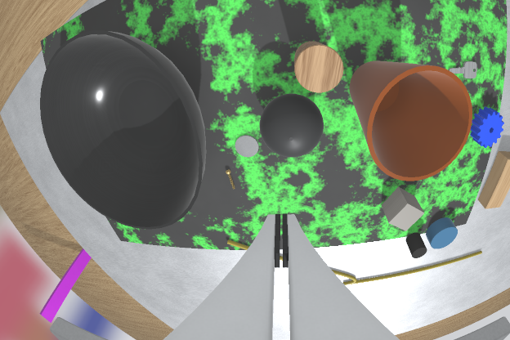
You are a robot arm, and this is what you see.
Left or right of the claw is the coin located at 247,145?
left
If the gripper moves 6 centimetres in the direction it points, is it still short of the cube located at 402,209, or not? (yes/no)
yes
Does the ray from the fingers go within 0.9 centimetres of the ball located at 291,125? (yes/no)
no
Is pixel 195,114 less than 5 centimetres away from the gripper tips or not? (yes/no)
no
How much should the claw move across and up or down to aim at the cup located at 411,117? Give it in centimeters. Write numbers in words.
twelve centimetres right, three centimetres up
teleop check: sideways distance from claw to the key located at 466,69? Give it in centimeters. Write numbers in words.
twenty centimetres right
